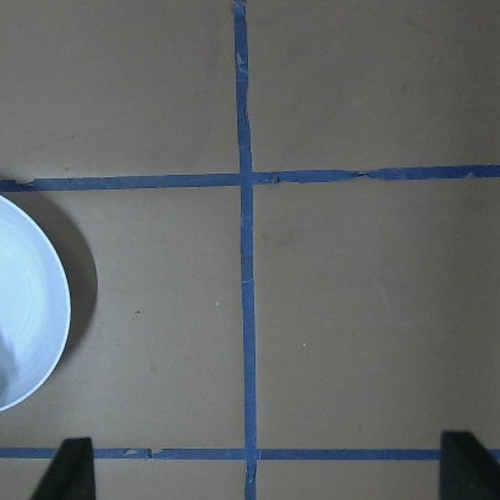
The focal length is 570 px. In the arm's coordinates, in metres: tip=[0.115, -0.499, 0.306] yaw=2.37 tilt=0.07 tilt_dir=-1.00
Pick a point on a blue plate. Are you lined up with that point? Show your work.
Blue plate: pixel (0, 254)
Spot straight below the gripper: (261, 274)
Offset right in the image ≈ -0.221 m
Offset up in the image ≈ 0.021 m
Image right, in the arm's axes = (cos(yaw), sin(yaw)) = (cos(2.37), sin(2.37)) = (-0.717, 0.697)
Image up, in the arm's axes = (-sin(yaw), cos(yaw)) = (-0.697, -0.717)
Move = offset right · image right + offset up · image up = -0.221 · (-0.717, 0.697) + 0.021 · (-0.697, -0.717) = (0.144, -0.169) m
New position = tip + move = (0.115, -0.499) + (0.144, -0.169) = (0.259, -0.668) m
Distance to move = √(0.144² + (-0.169)²) = 0.222 m
Lined up (within 0.02 m)? 0.222 ≥ 0.02, so no
